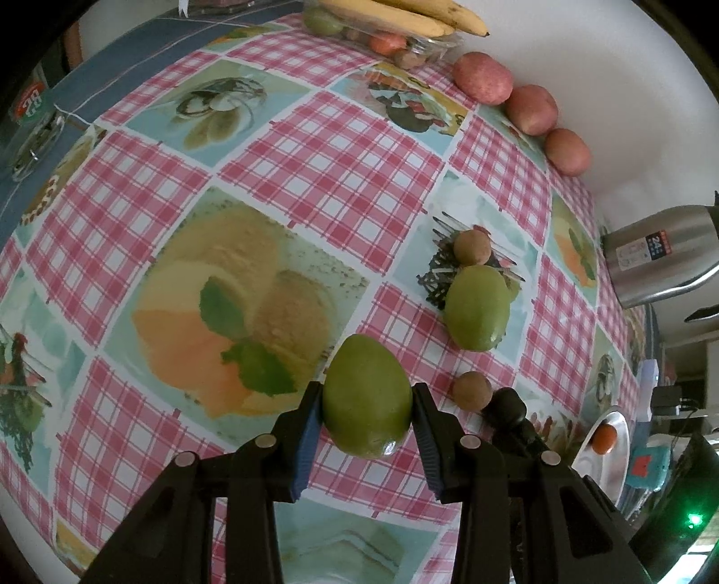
What displacement of the brown kiwi at x=471, y=248, in camera-frame left/right, up/down and forward/back, would make it coincide with the green mango at x=366, y=398? (in cm) Answer: 6.8 left / 7.2 down / 7.0 back
Please say whether the green mango is narrow enough for gripper fingers that open to 8 cm. Yes or no? Answer: yes
